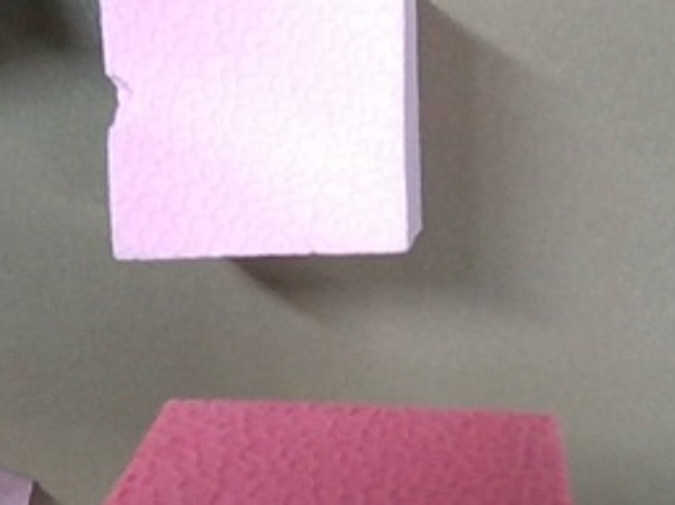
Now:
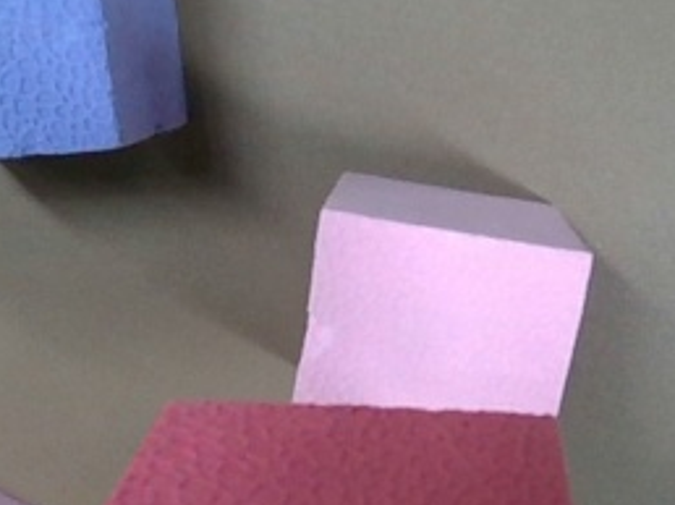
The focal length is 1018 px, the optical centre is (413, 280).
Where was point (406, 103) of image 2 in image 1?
out of view
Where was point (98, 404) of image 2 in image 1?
out of view
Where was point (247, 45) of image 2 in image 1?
out of view
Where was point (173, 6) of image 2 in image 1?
out of view
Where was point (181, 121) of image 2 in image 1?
out of view
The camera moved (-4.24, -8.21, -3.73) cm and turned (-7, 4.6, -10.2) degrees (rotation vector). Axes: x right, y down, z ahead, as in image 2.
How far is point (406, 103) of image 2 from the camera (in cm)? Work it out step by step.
Match in image 1: out of view, so can't triangulate
Depth by eye ~ 27.4 cm
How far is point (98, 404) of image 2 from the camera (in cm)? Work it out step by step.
Match in image 1: out of view, so can't triangulate
Depth by eye ~ 29.5 cm
